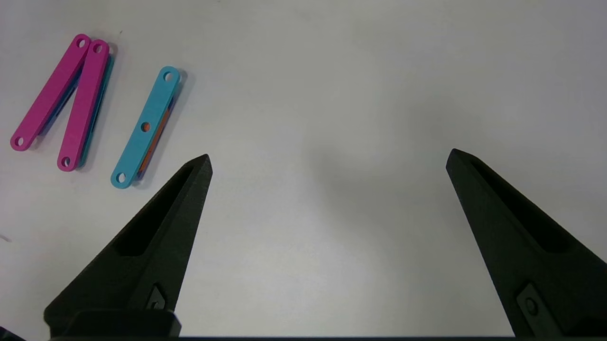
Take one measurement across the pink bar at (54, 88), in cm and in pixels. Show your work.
Actual span ~ 12.9 cm
Opposite edges: (16, 150), (88, 36)
Span in the image = sqrt((88 - 16)**2 + (150 - 36)**2) = 135 px
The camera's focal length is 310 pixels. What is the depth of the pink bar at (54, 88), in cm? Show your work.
Distance = focal length * actual span / span in the image = 310 * 12.9 / 135 = 29.6 cm
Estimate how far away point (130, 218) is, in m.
0.280
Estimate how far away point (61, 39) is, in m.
0.314
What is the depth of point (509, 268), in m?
0.085
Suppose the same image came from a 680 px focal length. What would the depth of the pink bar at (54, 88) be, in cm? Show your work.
Distance = focal length * actual span / span in the image = 680 * 12.9 / 135 = 65.0 cm
